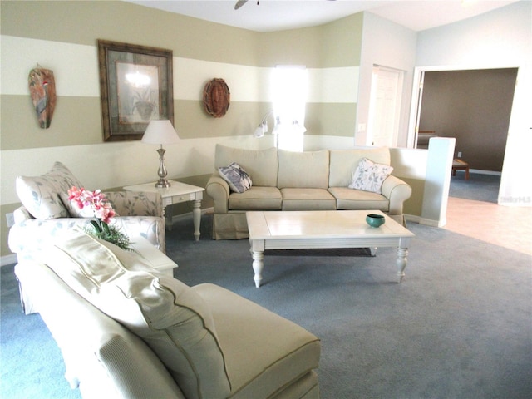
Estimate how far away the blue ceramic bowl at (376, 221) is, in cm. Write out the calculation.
Opposite edges: (365, 220), (385, 220)
True size ≈ 16.0 cm
Size in pixels = 385 - 365 = 20 px
Focal length ≈ 380 px
Distance = focal length · true size / size in pixels = 380 · 16.0 / 20 = 304.0 cm
